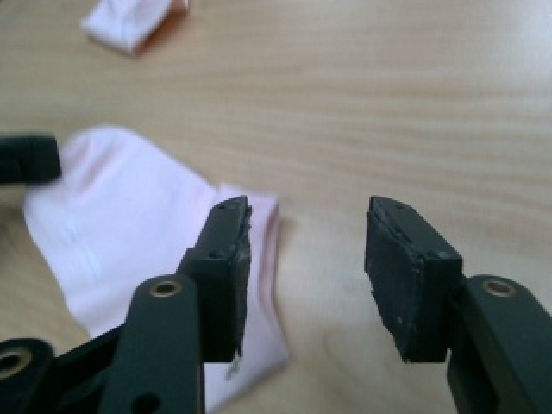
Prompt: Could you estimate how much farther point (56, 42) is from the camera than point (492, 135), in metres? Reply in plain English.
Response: Depth difference is 0.196 m.

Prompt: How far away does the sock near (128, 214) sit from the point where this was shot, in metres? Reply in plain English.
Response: Roughly 0.185 m.

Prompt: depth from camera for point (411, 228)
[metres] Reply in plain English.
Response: Estimated at 0.082 m.

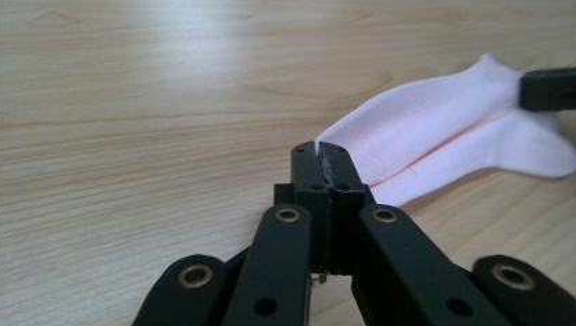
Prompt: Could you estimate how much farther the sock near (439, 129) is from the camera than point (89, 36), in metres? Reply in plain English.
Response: Depth difference is 0.026 m.

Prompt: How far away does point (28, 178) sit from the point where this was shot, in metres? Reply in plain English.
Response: Roughly 0.104 m.

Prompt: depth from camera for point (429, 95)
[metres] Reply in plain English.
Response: Estimated at 0.180 m.

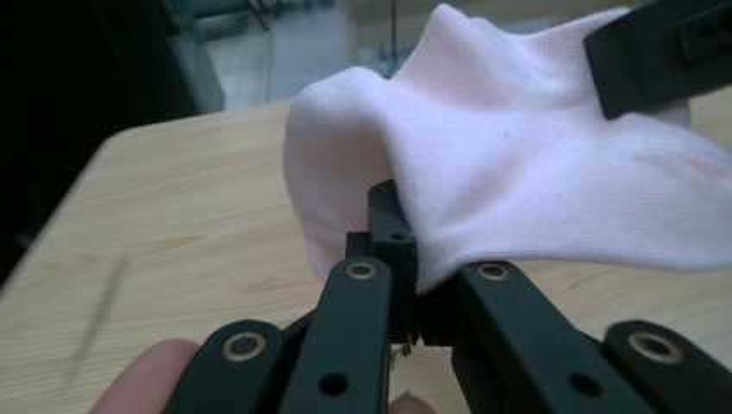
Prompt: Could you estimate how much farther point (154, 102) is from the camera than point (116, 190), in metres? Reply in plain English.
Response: Depth difference is 0.844 m.

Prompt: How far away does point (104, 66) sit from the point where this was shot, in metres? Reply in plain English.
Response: Roughly 0.986 m.

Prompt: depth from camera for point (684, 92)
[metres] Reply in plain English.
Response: Estimated at 0.087 m.

